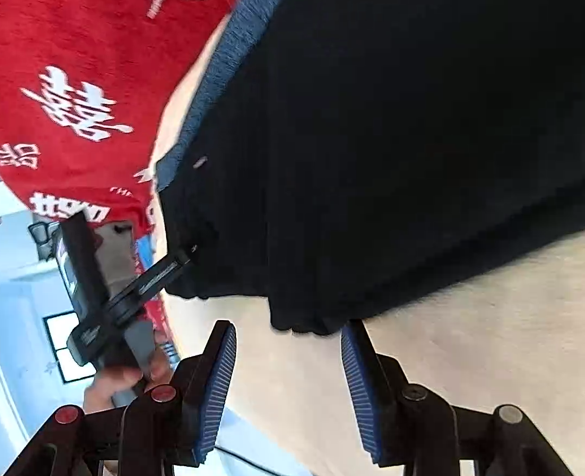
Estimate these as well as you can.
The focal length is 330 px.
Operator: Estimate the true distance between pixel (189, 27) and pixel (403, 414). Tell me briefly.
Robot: My estimate is 444 mm.
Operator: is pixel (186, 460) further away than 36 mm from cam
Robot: Yes.
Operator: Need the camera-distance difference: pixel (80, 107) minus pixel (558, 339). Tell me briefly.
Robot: Pixel (80, 107) is 384 mm farther back.
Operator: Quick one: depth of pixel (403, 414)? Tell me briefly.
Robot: Depth: 71 mm.
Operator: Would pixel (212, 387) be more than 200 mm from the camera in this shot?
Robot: No.
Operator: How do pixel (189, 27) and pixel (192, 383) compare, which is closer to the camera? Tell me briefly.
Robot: Pixel (192, 383), it seems.
